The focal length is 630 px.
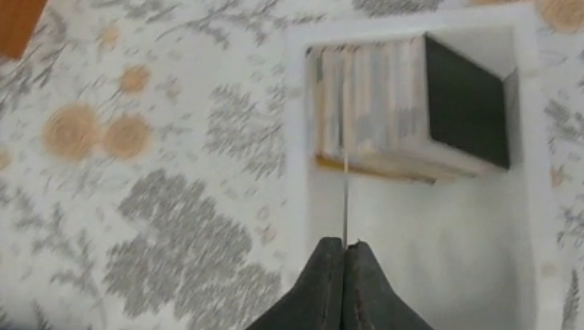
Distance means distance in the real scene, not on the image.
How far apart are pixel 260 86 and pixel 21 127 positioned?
0.167 m

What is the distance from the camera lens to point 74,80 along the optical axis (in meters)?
0.432

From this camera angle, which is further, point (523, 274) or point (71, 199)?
point (71, 199)

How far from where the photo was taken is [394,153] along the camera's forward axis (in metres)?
0.293

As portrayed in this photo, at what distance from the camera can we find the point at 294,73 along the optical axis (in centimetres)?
39.2

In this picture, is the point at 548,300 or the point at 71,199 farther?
the point at 71,199

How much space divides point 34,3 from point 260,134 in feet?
0.614

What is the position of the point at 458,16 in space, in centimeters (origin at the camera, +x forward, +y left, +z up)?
(30.1, -8.1, 7.2)

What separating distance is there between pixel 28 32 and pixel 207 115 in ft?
0.484

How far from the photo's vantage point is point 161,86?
41.4 cm

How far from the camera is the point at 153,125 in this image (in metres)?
0.410

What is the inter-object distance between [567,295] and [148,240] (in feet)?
0.807

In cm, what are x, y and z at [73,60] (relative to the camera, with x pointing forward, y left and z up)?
(43.6, 14.5, 7.0)

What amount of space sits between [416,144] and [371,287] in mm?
184

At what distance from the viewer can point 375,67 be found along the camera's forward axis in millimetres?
297

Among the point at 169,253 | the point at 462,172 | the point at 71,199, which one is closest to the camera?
the point at 462,172

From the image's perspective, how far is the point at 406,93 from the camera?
29.0 cm

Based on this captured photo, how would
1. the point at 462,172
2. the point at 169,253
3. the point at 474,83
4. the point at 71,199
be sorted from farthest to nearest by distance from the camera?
the point at 71,199
the point at 169,253
the point at 462,172
the point at 474,83

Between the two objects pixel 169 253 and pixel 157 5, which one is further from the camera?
pixel 157 5

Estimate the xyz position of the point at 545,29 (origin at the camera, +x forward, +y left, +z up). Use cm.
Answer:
(35.7, -14.8, 7.9)

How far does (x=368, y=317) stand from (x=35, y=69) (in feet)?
1.326

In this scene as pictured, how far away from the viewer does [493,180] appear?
0.345m

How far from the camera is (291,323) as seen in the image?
0.301 feet
